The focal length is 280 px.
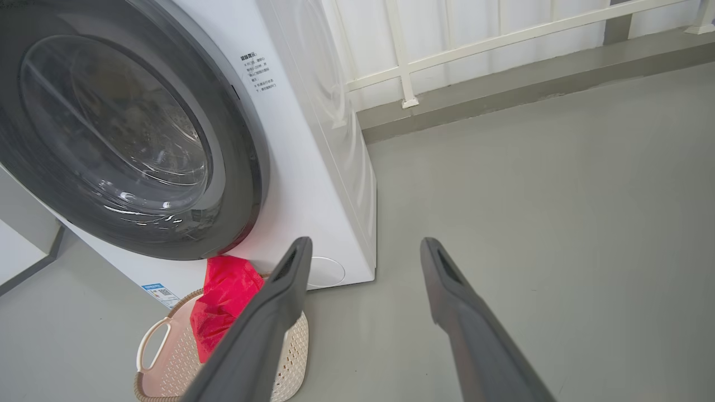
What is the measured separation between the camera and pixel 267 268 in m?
0.580

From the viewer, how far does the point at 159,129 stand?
440mm

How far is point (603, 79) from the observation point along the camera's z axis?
97.2 centimetres

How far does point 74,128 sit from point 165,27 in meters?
0.333

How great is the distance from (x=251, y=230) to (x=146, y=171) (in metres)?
0.240

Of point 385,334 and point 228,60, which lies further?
point 385,334

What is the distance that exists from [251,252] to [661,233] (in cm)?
77.4

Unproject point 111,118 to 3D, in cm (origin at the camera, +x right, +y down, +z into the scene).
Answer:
(-40.2, -13.3, 43.6)

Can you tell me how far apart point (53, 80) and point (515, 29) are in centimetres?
140.0

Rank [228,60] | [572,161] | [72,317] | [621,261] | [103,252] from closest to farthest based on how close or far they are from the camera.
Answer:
[228,60] < [621,261] < [103,252] < [572,161] < [72,317]

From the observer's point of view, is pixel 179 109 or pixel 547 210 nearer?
pixel 179 109

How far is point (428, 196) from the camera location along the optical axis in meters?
0.782

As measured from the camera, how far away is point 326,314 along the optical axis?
579 millimetres

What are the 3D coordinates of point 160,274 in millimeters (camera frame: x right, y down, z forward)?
(-455, 174, 625)

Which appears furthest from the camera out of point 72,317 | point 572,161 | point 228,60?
point 72,317

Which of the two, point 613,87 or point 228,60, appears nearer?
point 228,60

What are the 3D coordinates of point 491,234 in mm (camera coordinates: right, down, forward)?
(298, 78, 602)

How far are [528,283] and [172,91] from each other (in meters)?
0.641

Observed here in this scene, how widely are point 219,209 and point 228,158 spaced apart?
104mm

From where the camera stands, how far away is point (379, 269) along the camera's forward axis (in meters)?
0.626

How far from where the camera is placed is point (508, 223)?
612 mm

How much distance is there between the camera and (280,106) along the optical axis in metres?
0.378

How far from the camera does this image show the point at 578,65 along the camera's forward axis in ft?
3.366
